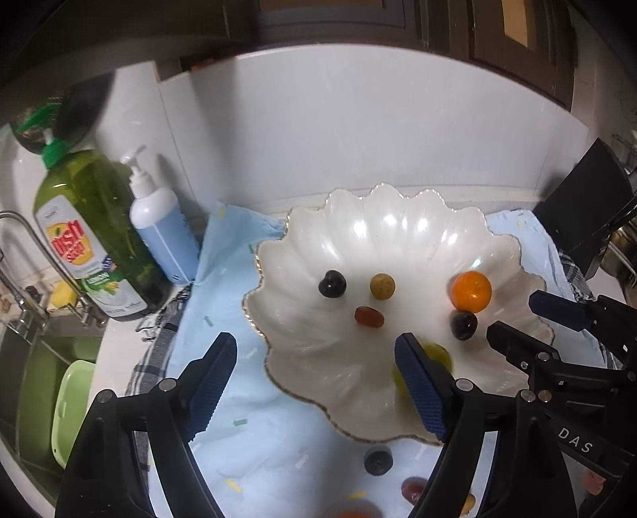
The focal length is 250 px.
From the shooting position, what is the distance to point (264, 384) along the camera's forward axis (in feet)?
0.656

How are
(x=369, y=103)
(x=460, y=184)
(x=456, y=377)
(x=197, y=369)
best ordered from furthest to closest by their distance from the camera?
(x=460, y=184)
(x=369, y=103)
(x=456, y=377)
(x=197, y=369)

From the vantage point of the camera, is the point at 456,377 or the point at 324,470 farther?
the point at 456,377

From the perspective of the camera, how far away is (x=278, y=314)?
0.206 meters

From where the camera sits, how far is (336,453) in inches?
6.10

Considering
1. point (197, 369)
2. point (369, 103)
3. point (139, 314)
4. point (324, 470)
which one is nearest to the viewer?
point (197, 369)

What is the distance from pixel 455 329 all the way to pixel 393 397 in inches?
3.55

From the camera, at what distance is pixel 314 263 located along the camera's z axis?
10.54 inches

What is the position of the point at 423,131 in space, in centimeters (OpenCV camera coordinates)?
(13.3, -17.3, 24.6)

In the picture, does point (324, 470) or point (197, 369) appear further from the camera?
point (324, 470)

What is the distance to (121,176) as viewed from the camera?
0.651ft

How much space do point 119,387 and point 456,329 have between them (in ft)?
1.220

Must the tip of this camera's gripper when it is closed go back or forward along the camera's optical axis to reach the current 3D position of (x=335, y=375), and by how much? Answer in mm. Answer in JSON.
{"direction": "forward", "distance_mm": 57}

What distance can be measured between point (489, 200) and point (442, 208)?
140 millimetres

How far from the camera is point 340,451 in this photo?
15.6 cm

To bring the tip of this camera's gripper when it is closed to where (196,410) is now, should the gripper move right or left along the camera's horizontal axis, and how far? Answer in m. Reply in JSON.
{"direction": "left", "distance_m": 0.040}

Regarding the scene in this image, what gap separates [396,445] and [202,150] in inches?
13.74

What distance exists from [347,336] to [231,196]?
21.5cm

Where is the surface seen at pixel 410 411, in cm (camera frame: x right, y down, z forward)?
(7.1, 10.4, 15.2)

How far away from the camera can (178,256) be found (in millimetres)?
252

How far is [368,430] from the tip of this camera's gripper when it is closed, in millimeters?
67

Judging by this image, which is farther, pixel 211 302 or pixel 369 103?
pixel 211 302

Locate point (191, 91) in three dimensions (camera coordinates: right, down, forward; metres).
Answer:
(-0.129, -0.188, 0.179)

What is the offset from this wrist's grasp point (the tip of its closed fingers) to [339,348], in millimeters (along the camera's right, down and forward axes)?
(21, 35, 82)

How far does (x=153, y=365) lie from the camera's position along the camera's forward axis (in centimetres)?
20.4

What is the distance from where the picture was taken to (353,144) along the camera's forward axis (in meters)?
0.257

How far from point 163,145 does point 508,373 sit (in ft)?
1.351
